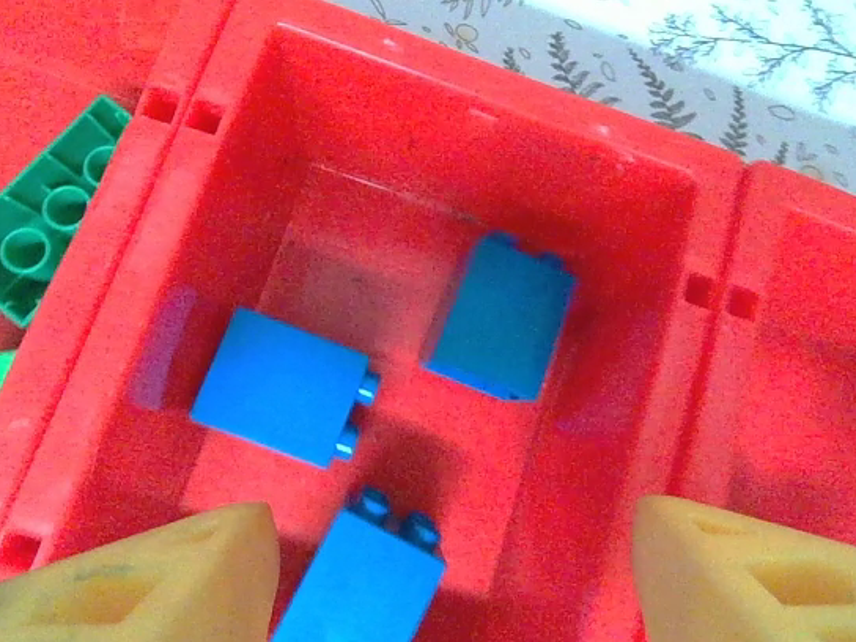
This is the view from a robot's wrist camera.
Query: State the distance between the gripper fingertips and the green brick at column 8, row 252. In m, please.
Result: approximately 0.153 m
Query: Tell me the horizontal and vertical moves to align the end effector with the red tray at column 346, row 153. In m, please.
Result: left 0.031 m; up 0.032 m
Query: Tool tip moves 0.14 m along its heading. Still short of the dark blue lego at column 280, row 389 afterwards? Return a boolean.
Result: false
Query: Could you work out how far sideways the hand has to go to line up with the dark blue lego at column 280, row 389? In m, please.
Result: left 0.045 m
Query: How far should the end effector advance along its axis to be level with the plain blue brick at column 494, row 346? In m, please.
Result: approximately 0.080 m
Query: Operator check: the plain blue brick at column 494, row 346 left or right of TCP?
Result: right
Query: Advance the TCP 0.2 m along its approach direction: would it remain short of the red tray at column 346, row 153? Return a boolean.
Result: false
